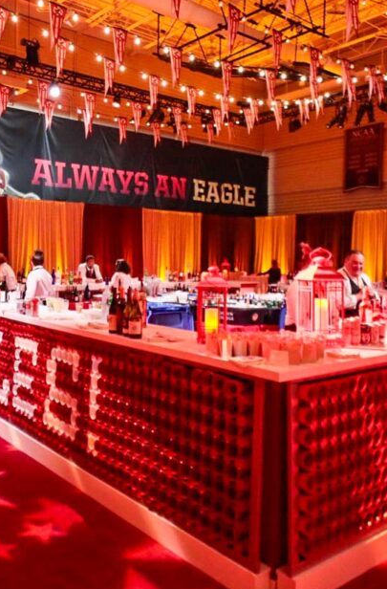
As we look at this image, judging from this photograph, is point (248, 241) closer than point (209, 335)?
No

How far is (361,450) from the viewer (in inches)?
106

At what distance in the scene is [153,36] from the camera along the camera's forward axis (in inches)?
531

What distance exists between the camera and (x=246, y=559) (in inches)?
95.7

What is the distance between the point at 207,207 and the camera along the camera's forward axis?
648 inches

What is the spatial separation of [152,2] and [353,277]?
7084 millimetres

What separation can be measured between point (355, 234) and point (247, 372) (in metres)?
13.1

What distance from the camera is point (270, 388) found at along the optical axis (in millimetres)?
2376

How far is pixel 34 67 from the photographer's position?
33.3 feet

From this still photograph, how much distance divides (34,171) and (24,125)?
1.07 m

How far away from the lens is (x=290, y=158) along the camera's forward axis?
55.5ft

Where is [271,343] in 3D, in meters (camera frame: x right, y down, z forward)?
(0.34, 0.21, 2.47)

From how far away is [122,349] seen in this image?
3093 mm

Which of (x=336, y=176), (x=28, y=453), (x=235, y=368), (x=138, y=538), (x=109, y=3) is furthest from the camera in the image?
(x=336, y=176)

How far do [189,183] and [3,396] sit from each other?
12363mm

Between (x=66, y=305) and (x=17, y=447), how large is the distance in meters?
1.12

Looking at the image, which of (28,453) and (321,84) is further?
(321,84)

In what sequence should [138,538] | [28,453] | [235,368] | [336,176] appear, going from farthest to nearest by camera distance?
[336,176] > [28,453] > [138,538] > [235,368]

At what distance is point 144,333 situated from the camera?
127 inches

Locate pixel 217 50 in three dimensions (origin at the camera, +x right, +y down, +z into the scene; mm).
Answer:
(591, -6059, 13453)

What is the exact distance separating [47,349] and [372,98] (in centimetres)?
986

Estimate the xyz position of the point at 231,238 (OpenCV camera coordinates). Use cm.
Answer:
(119, -176, 1730)

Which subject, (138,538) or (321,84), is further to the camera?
(321,84)
